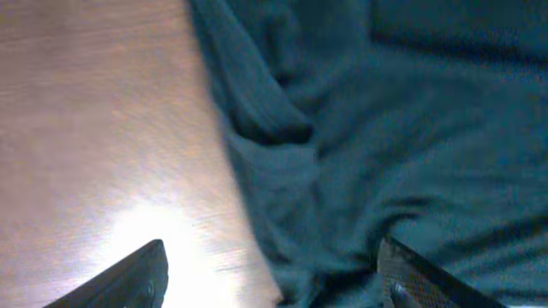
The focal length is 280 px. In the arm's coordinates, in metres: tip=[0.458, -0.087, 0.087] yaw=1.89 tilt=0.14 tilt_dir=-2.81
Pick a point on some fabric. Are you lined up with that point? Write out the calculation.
Fabric: pixel (385, 127)
Going straight down, the gripper lands at: (273, 162)
Offset right in the picture ~ 0.072 m
Offset up in the picture ~ 0.024 m
Picture right, in the arm's axes = (cos(yaw), sin(yaw)) = (cos(1.89), sin(1.89)) = (-0.314, 0.949)
Picture up, in the arm's axes = (-sin(yaw), cos(yaw)) = (-0.949, -0.314)
Move = offset right * picture right + offset up * picture up = 0.072 * (-0.314, 0.949) + 0.024 * (-0.949, -0.314) = (-0.045, 0.061) m
New position = tip + move = (0.458, -0.087) + (-0.045, 0.061) = (0.413, -0.026) m
Distance to move = sqrt((-0.045)**2 + 0.061**2) = 0.076 m
Lined up (within 0.02 m)? 0.076 >= 0.02, so no
